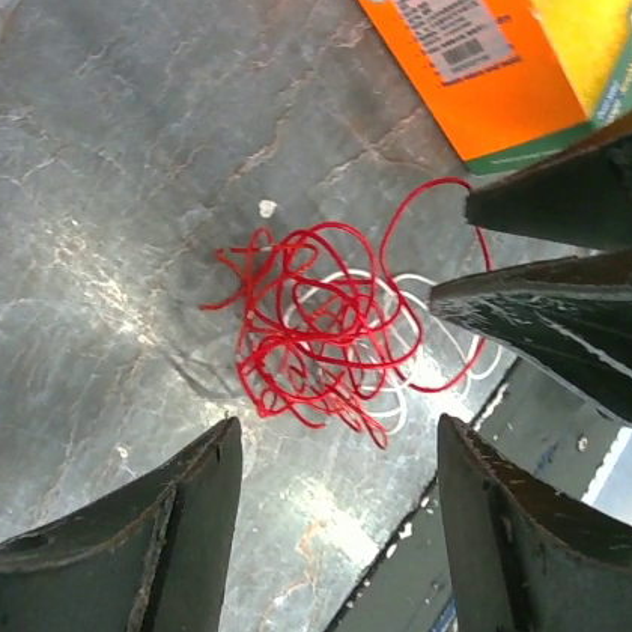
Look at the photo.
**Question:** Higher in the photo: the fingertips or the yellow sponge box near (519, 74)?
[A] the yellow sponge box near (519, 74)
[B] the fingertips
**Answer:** [A]

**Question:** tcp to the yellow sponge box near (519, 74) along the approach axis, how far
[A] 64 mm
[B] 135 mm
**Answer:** [B]

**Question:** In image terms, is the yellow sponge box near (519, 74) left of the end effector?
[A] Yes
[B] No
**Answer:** [B]

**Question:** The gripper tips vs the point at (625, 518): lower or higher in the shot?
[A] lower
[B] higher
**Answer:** [B]

